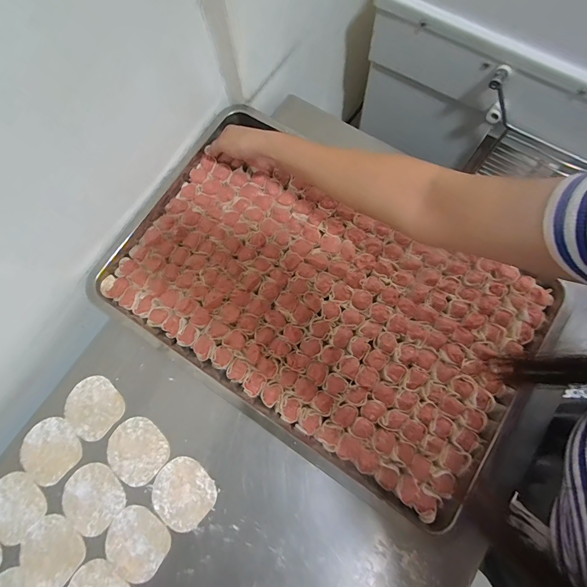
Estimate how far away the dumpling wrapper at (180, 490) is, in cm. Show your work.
Endpoints: (159, 517), (206, 471)
Actual span: about 8.9 cm
Span in the image = sqrt((206 - 159)^2 + (517 - 471)^2) = 66 px
Focal length: about 350 px
Distance = focal length * actual span / span in the image = 350 * 8.9 / 66 = 47.2 cm
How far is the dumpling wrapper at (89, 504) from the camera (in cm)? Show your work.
Endpoints: (69, 520), (114, 474)
Actual span: about 8.9 cm
Span in the image = sqrt((114 - 69)^2 + (520 - 474)^2) = 64 px
Distance = focal length * actual span / span in the image = 350 * 8.9 / 64 = 48.7 cm
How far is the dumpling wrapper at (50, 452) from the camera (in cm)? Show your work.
Endpoints: (24, 471), (71, 427)
Actual span: about 9.3 cm
Span in the image = sqrt((71 - 24)^2 + (471 - 427)^2) = 64 px
Distance = focal length * actual span / span in the image = 350 * 9.3 / 64 = 50.9 cm
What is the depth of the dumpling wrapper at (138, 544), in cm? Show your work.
Endpoints: (113, 520), (159, 567)
Actual span: about 8.7 cm
Span in the image = sqrt((159 - 113)^2 + (567 - 520)^2) = 66 px
Distance = focal length * actual span / span in the image = 350 * 8.7 / 66 = 46.1 cm
